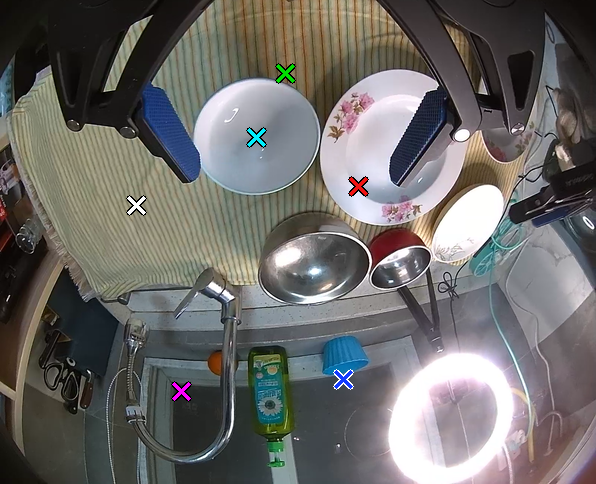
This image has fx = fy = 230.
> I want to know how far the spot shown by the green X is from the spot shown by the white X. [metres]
0.253
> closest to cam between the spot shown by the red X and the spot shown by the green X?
spot shown by the green X
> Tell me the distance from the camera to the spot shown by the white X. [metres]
0.260
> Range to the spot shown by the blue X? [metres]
0.529
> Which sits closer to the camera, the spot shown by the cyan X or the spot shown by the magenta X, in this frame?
spot shown by the cyan X
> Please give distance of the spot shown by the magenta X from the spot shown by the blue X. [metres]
0.472
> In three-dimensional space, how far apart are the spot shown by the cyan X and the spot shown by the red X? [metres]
0.133
